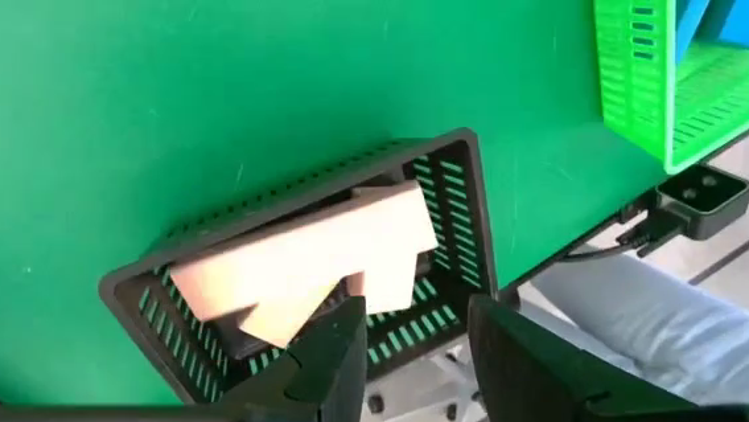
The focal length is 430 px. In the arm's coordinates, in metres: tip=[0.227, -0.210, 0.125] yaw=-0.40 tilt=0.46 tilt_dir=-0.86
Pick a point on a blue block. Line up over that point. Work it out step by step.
Blue block: at (736, 32)
Where the gripper would land: (293, 162)
Offset right in the image ≈ 0.259 m
Offset up in the image ≈ 0.049 m
Image right, in the arm's axes = (cos(yaw), sin(yaw)) = (cos(-0.40), sin(-0.40)) = (0.921, -0.389)
Image up, in the arm's axes = (-sin(yaw), cos(yaw)) = (0.389, 0.921)
Move = offset right × image right + offset up × image up = 0.259 × (0.921, -0.389) + 0.049 × (0.389, 0.921) = (0.258, -0.056) m
Target = tip + move = (0.227, -0.210) + (0.258, -0.056) = (0.485, -0.266) m
Distance to move = √(0.258² + (-0.056)²) = 0.264 m
Lined up before the move (within 0.02 m)? 0.264 ≥ 0.02, so no
